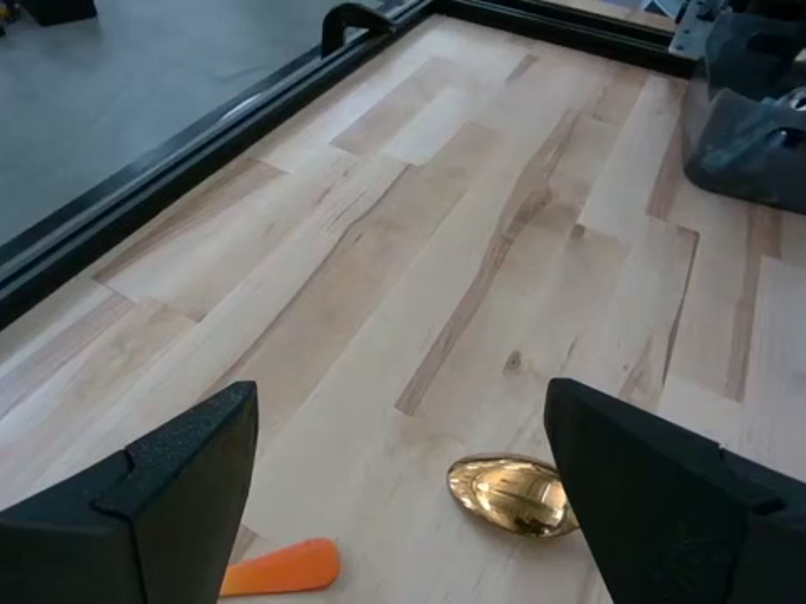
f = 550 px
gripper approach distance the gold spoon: 12.9 centimeters.
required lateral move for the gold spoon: Right.
